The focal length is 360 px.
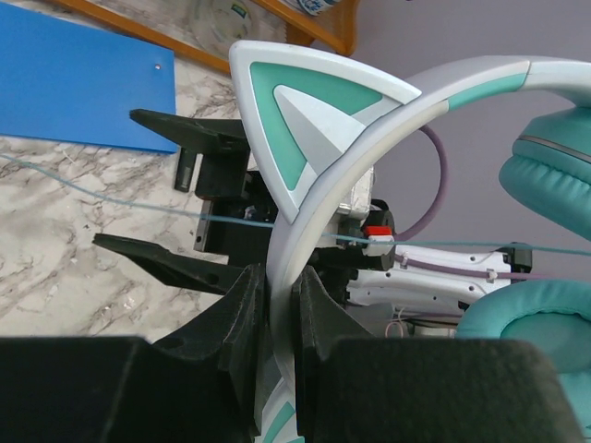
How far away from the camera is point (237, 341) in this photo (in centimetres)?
7.2

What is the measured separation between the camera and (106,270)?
493 mm

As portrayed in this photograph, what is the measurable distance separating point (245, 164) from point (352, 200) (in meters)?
0.105

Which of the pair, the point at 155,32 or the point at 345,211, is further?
the point at 155,32

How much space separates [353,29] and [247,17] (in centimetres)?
19.0

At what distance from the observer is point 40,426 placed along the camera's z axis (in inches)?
1.17

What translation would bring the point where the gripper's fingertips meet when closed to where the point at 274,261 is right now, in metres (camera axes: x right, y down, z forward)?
(-0.001, -0.007, -0.025)

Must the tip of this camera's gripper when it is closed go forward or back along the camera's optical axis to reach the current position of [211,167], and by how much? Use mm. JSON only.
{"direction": "forward", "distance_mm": 168}

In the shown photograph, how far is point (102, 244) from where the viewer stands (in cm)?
23.7

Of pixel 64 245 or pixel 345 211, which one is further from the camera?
pixel 64 245

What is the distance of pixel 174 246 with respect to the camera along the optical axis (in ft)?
1.849

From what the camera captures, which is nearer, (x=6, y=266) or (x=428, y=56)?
(x=6, y=266)

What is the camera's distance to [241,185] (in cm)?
29.7

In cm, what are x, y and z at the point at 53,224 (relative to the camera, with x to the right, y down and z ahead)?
(-31.0, -0.2, 45.3)

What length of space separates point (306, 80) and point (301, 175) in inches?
1.12

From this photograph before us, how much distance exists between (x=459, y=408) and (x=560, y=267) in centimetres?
69.9

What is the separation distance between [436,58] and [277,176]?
0.723m

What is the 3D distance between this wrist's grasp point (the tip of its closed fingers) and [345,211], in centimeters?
10.5

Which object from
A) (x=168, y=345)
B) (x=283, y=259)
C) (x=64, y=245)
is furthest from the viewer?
(x=64, y=245)

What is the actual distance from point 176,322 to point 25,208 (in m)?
0.255

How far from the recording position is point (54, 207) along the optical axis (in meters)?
0.455

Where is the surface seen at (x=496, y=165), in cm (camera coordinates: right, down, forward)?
(36.8, -11.2, 66.9)

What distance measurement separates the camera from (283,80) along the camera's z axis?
0.108 m

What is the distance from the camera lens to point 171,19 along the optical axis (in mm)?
585

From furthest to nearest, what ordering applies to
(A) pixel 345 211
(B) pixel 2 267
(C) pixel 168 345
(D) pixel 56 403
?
(B) pixel 2 267 > (A) pixel 345 211 > (C) pixel 168 345 > (D) pixel 56 403

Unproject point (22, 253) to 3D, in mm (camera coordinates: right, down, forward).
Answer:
(-331, 33, 429)

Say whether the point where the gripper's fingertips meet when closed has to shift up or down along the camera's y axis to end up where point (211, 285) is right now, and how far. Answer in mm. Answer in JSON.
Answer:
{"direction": "down", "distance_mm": 24}
